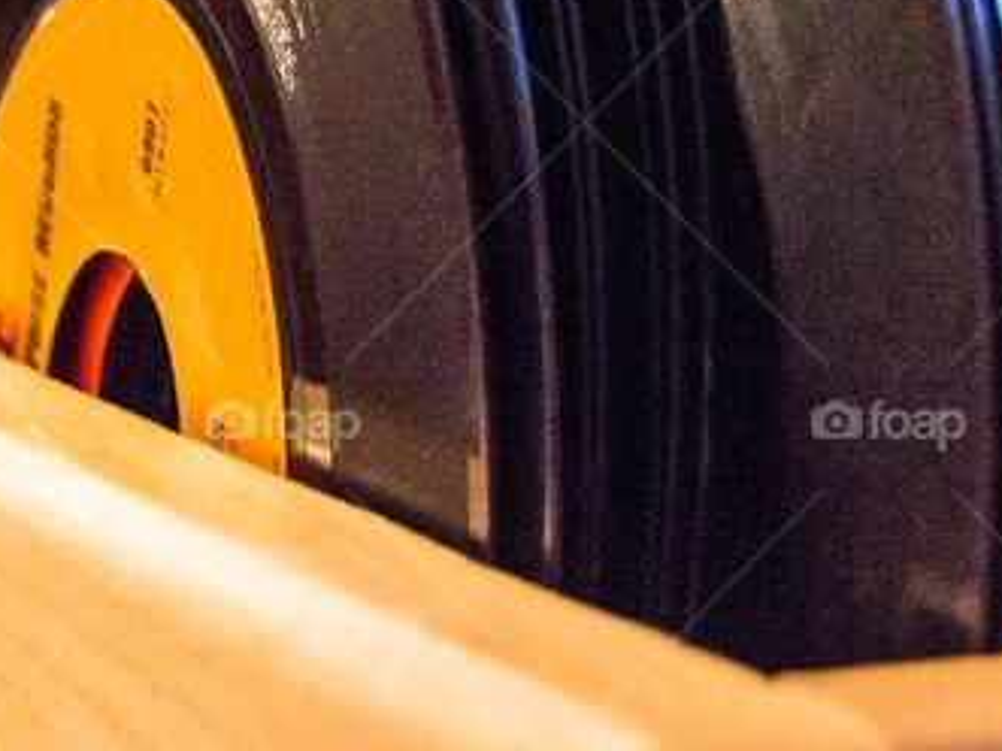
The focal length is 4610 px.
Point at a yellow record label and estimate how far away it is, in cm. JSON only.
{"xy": [125, 213], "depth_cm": 46.7}
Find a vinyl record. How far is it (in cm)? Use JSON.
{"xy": [313, 46], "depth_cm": 43.1}
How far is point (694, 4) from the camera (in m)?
0.426
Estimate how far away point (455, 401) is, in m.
0.413
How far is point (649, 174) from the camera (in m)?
0.415
